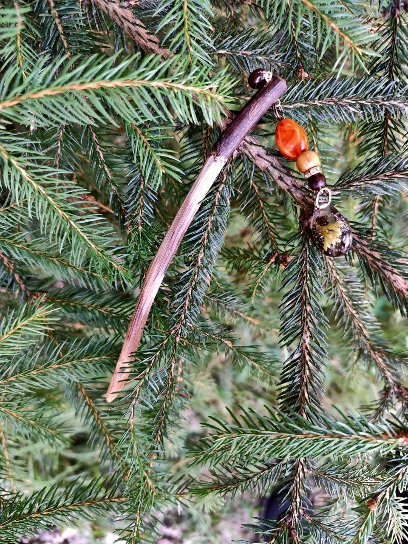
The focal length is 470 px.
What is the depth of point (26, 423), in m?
0.277
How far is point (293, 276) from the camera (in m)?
0.236
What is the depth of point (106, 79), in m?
0.176
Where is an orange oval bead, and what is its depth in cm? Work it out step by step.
Pixel: (290, 139)
Opposite edges: (283, 119), (297, 157)
Size in the image = sqrt((297 - 283)^2 + (157 - 119)^2) = 40 px
Physical size: about 2.0 cm
Distance = focal length * physical size / size in the image = 470 * 2.0 / 40 = 23.5 cm
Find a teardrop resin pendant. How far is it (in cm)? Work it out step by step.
Pixel: (330, 231)
Opposite edges: (320, 208), (341, 255)
Size in the image = sqrt((341 - 320)^2 + (255 - 208)^2) = 51 px
Physical size: about 2.4 cm
Distance = focal length * physical size / size in the image = 470 * 2.4 / 51 = 22.1 cm
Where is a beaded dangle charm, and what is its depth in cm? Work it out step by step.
Pixel: (310, 166)
Opposite edges: (259, 68), (343, 254)
Size in the image = sqrt((343 - 259)^2 + (254 - 68)^2) = 204 px
Physical size: about 9.8 cm
Distance = focal length * physical size / size in the image = 470 * 9.8 / 204 = 22.6 cm
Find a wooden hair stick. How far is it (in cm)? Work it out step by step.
Pixel: (185, 220)
Opposite edges: (106, 397), (272, 79)
Size in the image = sqrt((272 - 106)^2 + (397 - 79)^2) = 359 px
Physical size: about 17.1 cm
Distance = focal length * physical size / size in the image = 470 * 17.1 / 359 = 22.4 cm
